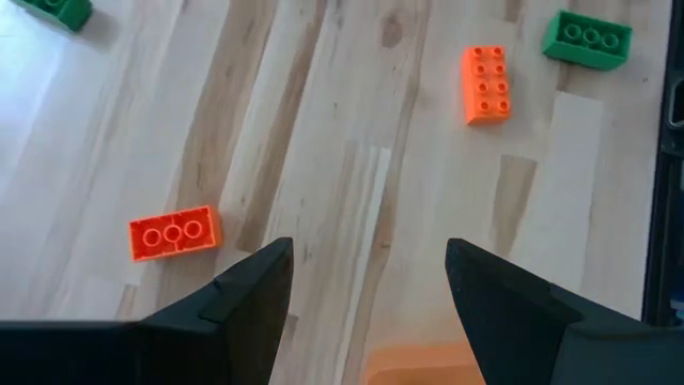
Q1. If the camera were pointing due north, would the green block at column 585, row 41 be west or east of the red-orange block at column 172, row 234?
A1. east

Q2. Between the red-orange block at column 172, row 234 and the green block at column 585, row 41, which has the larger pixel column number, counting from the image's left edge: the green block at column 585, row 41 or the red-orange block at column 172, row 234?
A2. the green block

